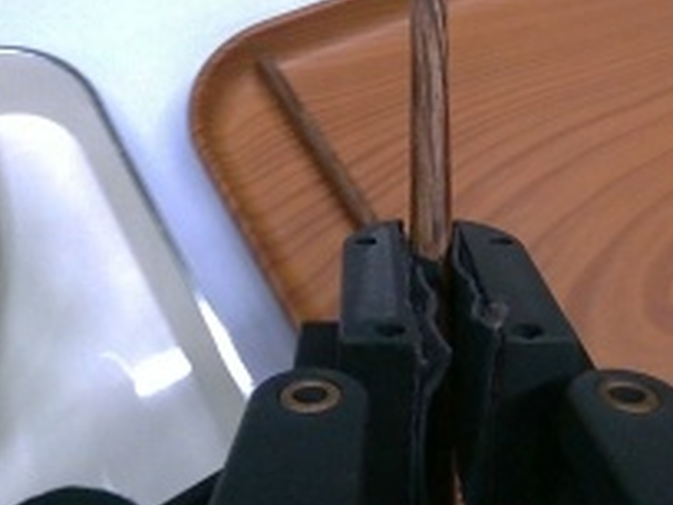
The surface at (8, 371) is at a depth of 0.161 metres.
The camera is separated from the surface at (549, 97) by 0.206 metres.
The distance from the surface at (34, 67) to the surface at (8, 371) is 0.078 metres.
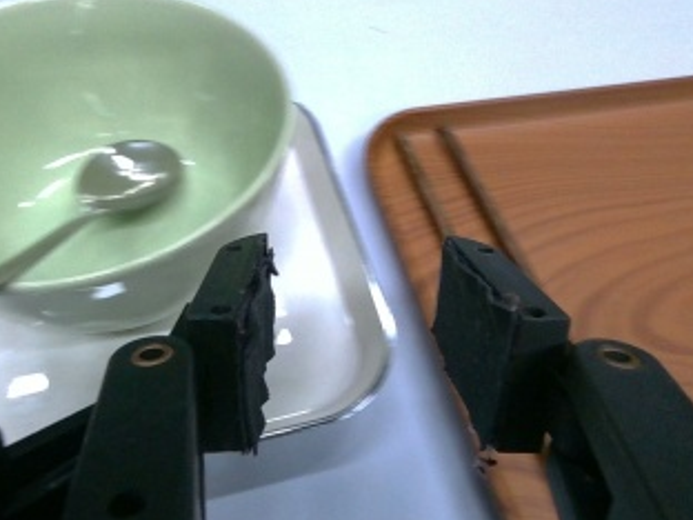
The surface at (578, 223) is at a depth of 0.214 metres.
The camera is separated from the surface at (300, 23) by 0.278 metres.
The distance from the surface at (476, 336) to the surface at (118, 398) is 0.060 metres.
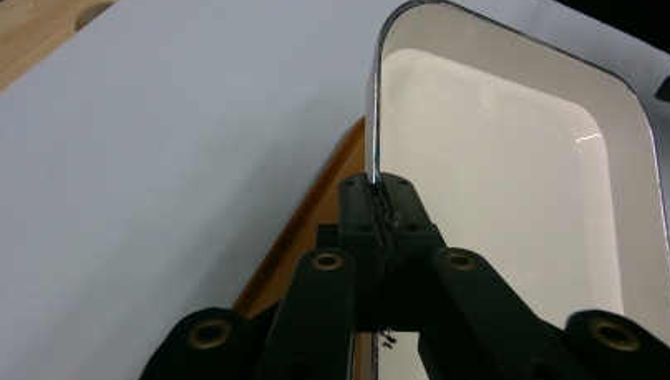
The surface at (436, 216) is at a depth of 0.171 metres.
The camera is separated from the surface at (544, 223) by 0.189 metres.
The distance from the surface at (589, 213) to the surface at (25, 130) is 0.368 metres.
